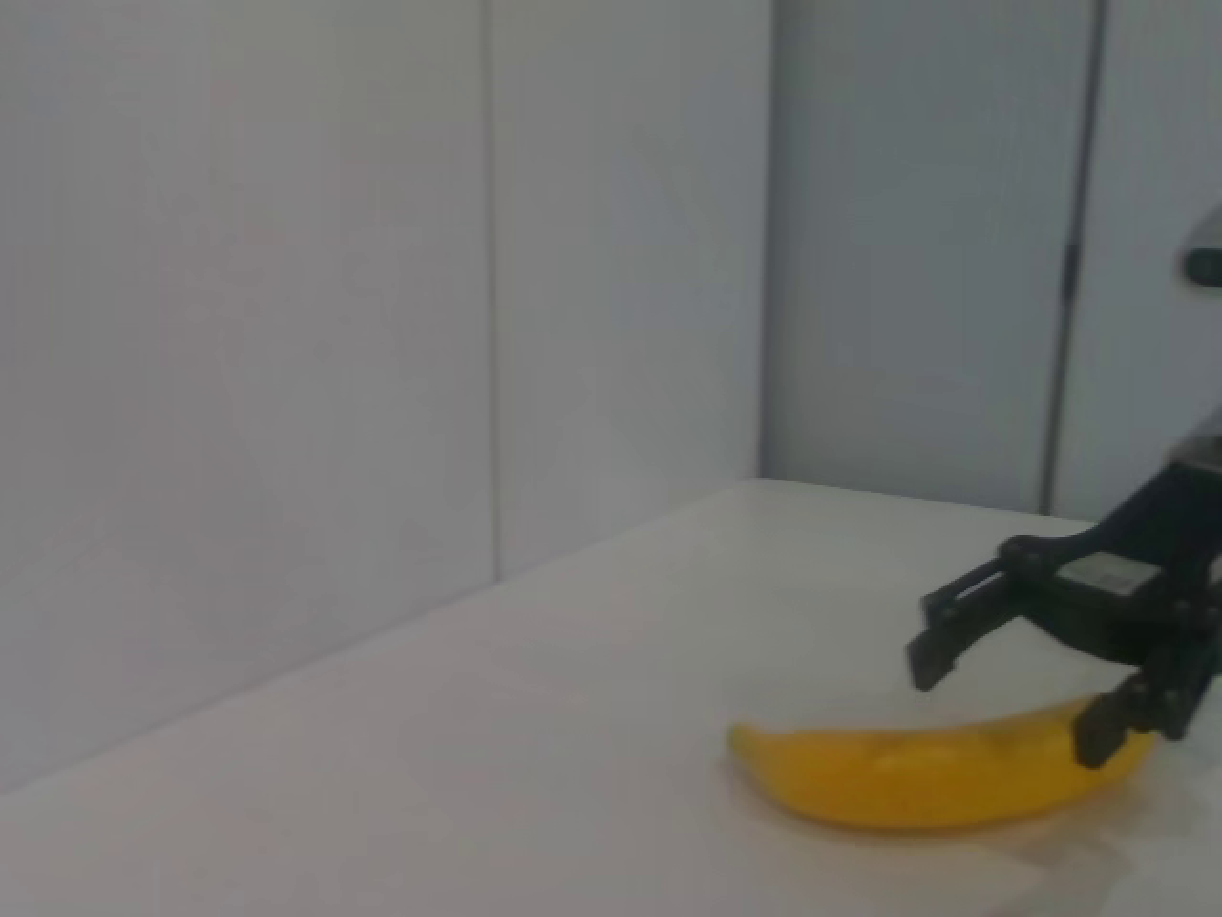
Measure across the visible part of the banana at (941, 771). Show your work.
True size ≈ 16.4 cm
Endpoints: (755, 784), (1140, 758)
Size in the image = √((1140 − 755)² + (784 − 758)²) = 386 px
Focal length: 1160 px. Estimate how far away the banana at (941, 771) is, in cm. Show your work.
Depth = focal length × true size / size in the image = 1160 × 16.4 / 386 = 49.3 cm
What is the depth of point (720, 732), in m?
0.53
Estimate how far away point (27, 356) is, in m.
0.47
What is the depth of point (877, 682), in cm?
58.8
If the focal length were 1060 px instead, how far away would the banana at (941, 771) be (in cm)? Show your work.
Depth = focal length × true size / size in the image = 1060 × 16.4 / 386 = 45.0 cm
